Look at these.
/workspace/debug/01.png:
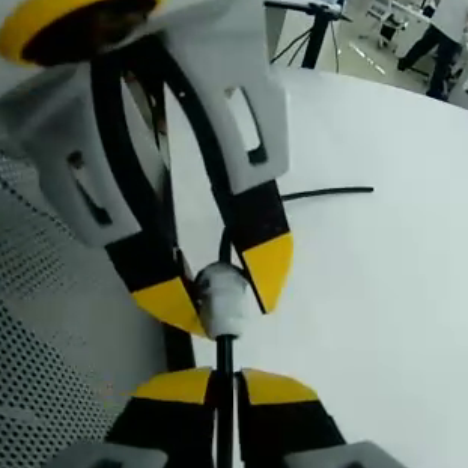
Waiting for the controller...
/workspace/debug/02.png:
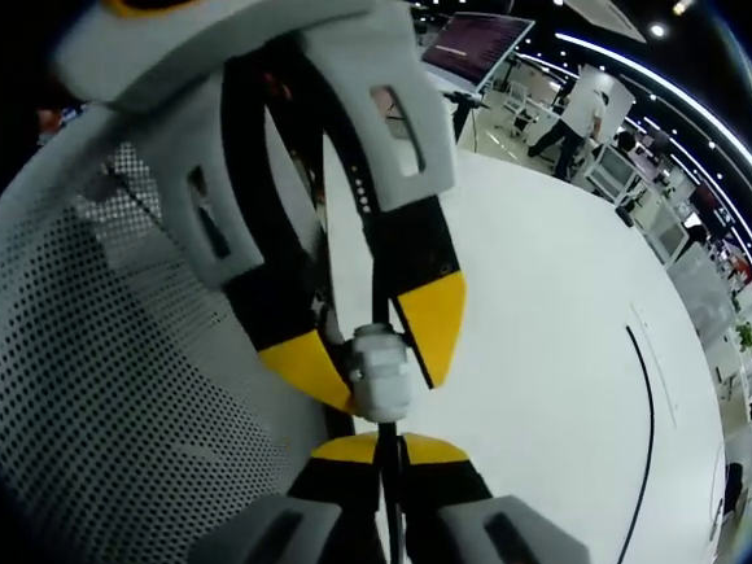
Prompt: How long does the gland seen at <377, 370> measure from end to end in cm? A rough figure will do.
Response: Approx. 3 cm

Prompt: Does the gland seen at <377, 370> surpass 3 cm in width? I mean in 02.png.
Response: No

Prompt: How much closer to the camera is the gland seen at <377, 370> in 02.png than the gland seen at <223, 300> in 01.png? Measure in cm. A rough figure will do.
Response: 4 cm

